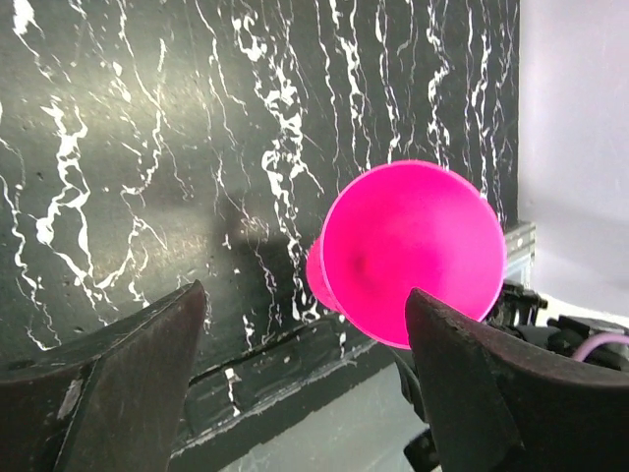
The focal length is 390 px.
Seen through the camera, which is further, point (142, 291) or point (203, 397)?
point (203, 397)

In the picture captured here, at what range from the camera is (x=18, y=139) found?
289mm

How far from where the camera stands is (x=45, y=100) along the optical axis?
295mm

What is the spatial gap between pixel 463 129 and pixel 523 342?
0.588 m

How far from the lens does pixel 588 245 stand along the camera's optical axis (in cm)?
71.0

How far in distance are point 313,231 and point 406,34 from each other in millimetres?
291

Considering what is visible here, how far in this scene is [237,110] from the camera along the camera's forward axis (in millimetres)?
387

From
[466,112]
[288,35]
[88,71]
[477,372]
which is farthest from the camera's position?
[466,112]

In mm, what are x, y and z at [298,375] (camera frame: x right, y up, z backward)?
(-12, -173, -490)

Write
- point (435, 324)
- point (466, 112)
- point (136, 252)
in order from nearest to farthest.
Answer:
point (435, 324) < point (136, 252) < point (466, 112)

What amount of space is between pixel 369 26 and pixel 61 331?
1.525 feet

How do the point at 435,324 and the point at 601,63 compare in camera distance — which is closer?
the point at 435,324

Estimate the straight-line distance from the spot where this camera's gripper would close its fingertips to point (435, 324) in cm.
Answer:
5.7

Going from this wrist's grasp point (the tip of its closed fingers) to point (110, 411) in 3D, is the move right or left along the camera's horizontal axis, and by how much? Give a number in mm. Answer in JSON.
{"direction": "left", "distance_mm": 38}

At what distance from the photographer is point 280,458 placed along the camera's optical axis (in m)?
0.494

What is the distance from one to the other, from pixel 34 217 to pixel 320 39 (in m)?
0.336

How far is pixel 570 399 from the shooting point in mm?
52

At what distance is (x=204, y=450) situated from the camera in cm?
42.6

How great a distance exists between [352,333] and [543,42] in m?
0.607

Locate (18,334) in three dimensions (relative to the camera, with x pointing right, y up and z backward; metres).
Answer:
(-0.235, -0.078, -0.309)

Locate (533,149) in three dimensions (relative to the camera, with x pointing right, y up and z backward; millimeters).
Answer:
(432, 170, -732)

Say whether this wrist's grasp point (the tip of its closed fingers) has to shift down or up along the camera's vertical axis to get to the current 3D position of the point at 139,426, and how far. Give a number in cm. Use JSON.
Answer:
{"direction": "down", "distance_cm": 2.5}

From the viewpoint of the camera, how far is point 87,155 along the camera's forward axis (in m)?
0.318

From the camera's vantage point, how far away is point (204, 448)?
0.426 metres

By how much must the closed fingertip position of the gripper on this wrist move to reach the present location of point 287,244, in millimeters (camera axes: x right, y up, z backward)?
(-21, 12, -298)

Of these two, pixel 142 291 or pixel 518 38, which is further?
pixel 518 38

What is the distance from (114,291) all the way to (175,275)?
0.056 meters
